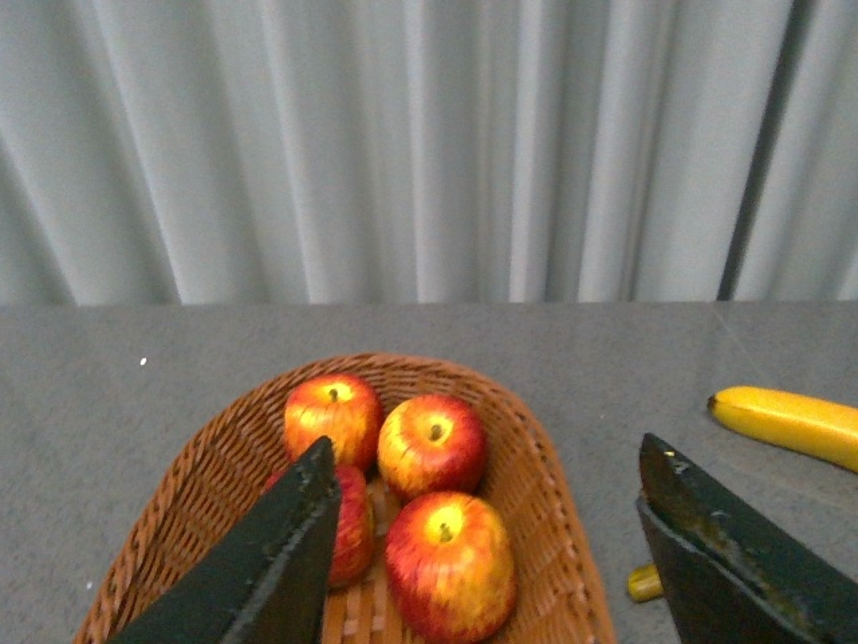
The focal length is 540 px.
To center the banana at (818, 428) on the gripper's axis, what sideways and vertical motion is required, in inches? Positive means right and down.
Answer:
(10.9, 7.4)
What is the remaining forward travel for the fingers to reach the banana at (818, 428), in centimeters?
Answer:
22.3
